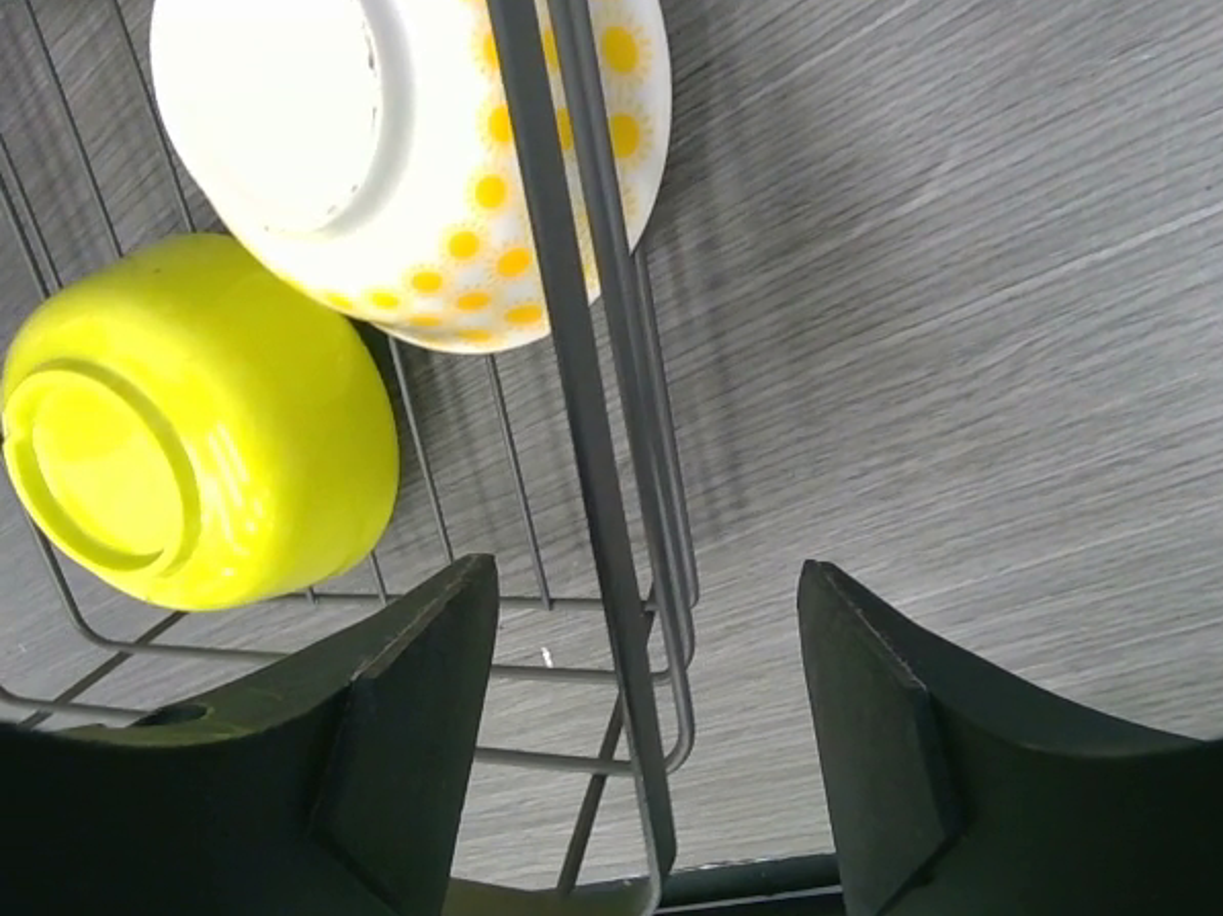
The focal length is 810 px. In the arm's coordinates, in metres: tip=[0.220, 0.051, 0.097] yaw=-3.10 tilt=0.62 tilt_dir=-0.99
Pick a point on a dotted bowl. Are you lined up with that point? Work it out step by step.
Dotted bowl: at (310, 109)
Going straight down, the gripper lands at: (643, 573)
Error right in the picture ≈ -0.062 m
Error up in the picture ≈ 0.081 m
Picture right, in the arm's axes = (cos(yaw), sin(yaw)) = (cos(-3.10), sin(-3.10)) = (-0.999, -0.042)
Picture up, in the arm's axes = (-sin(yaw), cos(yaw)) = (0.042, -0.999)
Move = error right × picture right + error up × picture up = -0.062 × (-0.999, -0.042) + 0.081 × (0.042, -0.999) = (0.065, -0.078) m
Goal = tip + move = (0.220, 0.051) + (0.065, -0.078) = (0.285, -0.027) m
Length of the move = √(0.065² + (-0.078)²) = 0.102 m
Lined up (within 0.02 m)? 0.102 ≥ 0.02, so no
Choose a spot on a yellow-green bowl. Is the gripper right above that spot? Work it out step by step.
Yellow-green bowl: at (207, 425)
Going straight down, the gripper lands at: (643, 573)
Error right in the picture ≈ -0.113 m
Error up in the picture ≈ 0.015 m
Picture right, in the arm's axes = (cos(yaw), sin(yaw)) = (cos(-3.10), sin(-3.10)) = (-0.999, -0.042)
Picture up, in the arm's axes = (-sin(yaw), cos(yaw)) = (0.042, -0.999)
Move = error right × picture right + error up × picture up = -0.113 × (-0.999, -0.042) + 0.015 × (0.042, -0.999) = (0.114, -0.010) m
Goal = tip + move = (0.220, 0.051) + (0.114, -0.010) = (0.334, 0.041) m
Length of the move = √(0.114² + (-0.010)²) = 0.114 m
Lined up (within 0.02 m)? 0.114 ≥ 0.02, so no
